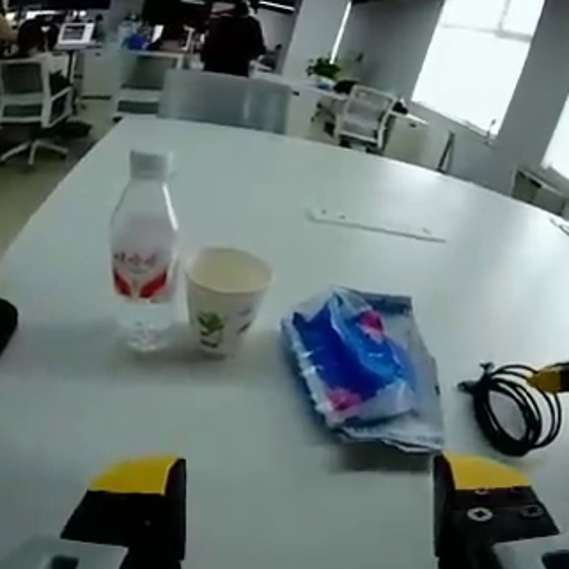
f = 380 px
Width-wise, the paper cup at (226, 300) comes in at sixty-four millimetres.
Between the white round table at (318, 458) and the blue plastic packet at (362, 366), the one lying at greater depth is the blue plastic packet.
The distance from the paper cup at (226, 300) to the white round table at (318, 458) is one hundred forty-four millimetres.
